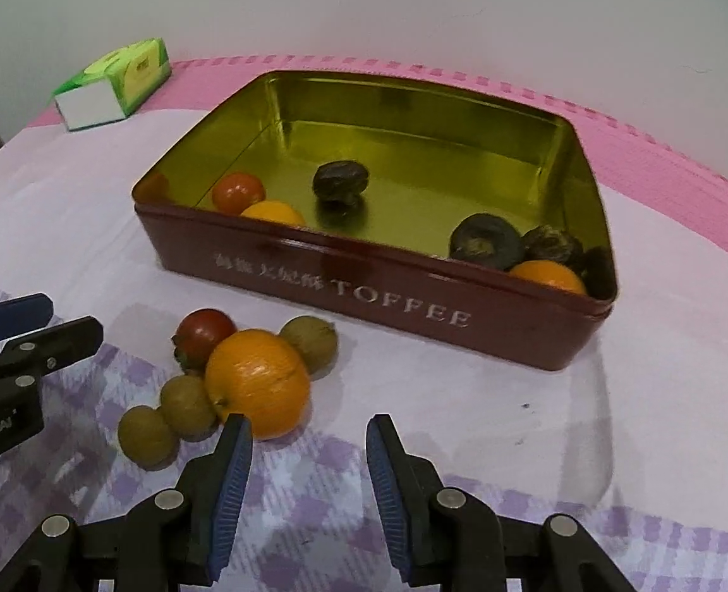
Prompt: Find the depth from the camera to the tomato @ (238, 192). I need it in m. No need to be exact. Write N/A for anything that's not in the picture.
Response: The tomato @ (238, 192) has a depth from the camera of 0.20m.

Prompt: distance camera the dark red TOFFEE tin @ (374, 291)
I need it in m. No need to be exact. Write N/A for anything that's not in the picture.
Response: As far as I can tell, the dark red TOFFEE tin @ (374, 291) is 0.16m from the camera.

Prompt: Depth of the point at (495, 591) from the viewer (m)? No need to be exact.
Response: The point at (495, 591) is at a depth of 0.05m.

